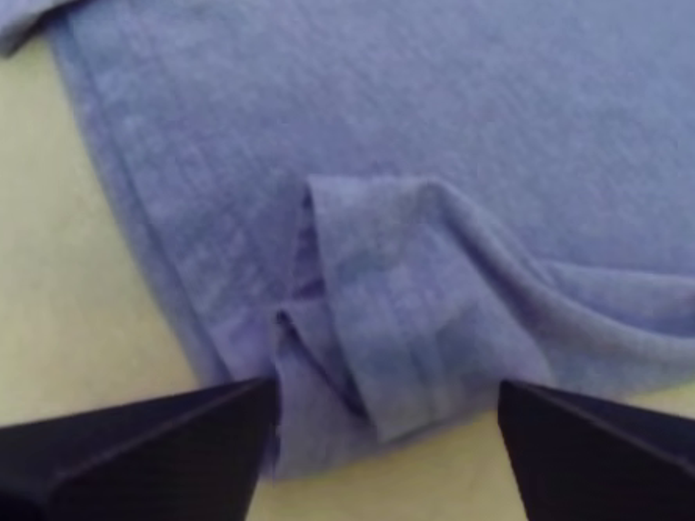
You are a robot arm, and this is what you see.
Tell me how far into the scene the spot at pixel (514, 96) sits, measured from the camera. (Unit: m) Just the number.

0.173

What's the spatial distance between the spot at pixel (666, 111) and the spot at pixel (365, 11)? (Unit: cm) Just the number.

12.9

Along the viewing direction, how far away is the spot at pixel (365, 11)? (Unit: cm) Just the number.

16.8

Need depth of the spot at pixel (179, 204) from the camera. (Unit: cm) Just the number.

14.5

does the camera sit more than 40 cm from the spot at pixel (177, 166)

Nope.

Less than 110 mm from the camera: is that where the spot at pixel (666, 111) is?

Nope.

